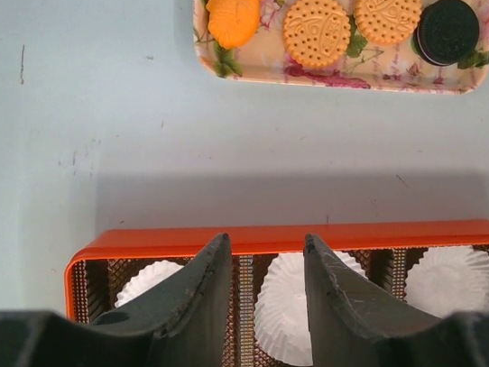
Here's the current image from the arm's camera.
Operator: What lateral correction lines the TCP up with the floral tray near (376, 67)?
[A] left by 0.080 m
[B] right by 0.080 m
Robot: B
Operator: From fingertips to the black cookie near (447, 26), what's the distance?
[A] 0.126 m
[B] 0.227 m
[C] 0.735 m
[D] 0.408 m
Robot: B
Operator: Tell me the along-axis distance from the gripper's tips to the floral tray.
[A] 0.329 m
[B] 0.173 m
[C] 0.091 m
Robot: B
